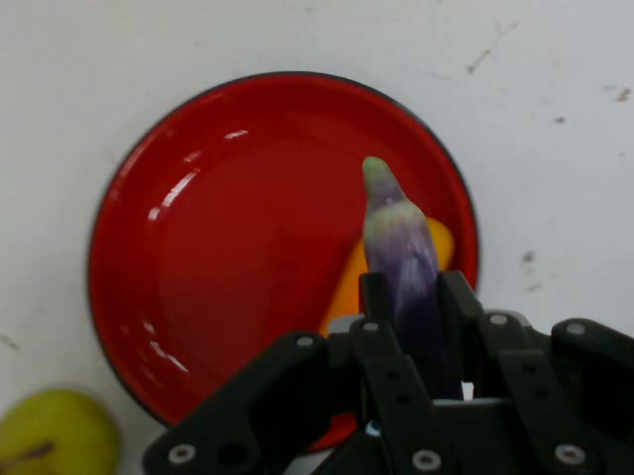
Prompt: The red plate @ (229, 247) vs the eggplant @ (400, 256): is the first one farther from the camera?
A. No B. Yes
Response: B

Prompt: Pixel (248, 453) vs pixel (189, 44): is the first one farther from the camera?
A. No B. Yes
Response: A

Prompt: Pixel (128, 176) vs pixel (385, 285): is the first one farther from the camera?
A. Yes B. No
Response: A

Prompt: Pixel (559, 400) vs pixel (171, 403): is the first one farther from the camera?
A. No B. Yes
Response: A

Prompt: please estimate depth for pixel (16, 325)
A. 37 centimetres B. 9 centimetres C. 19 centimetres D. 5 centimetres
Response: A

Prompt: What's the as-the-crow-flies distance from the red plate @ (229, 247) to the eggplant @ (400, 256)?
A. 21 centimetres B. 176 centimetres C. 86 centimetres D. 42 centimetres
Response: A

